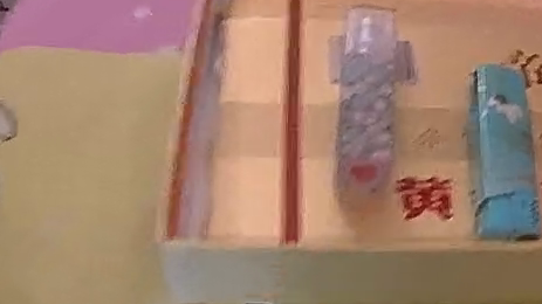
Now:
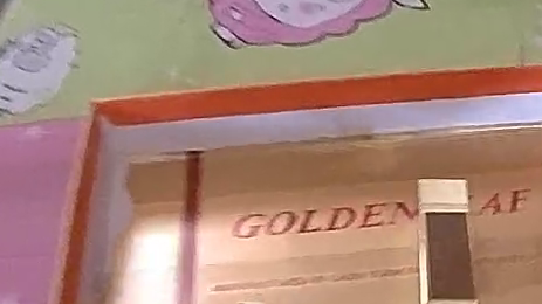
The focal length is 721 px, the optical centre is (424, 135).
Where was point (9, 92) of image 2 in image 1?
out of view
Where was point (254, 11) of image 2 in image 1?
out of view
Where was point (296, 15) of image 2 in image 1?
out of view
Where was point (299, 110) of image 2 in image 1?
out of view
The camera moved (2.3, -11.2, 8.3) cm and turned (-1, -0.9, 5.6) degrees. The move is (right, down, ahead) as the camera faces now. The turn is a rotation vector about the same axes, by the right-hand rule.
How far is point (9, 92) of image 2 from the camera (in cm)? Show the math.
Same point in image 1: out of view, so can't triangulate
Estimated depth ~ 31.1 cm
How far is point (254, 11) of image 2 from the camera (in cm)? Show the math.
Same point in image 1: out of view, so can't triangulate
Estimated depth ~ 36.9 cm
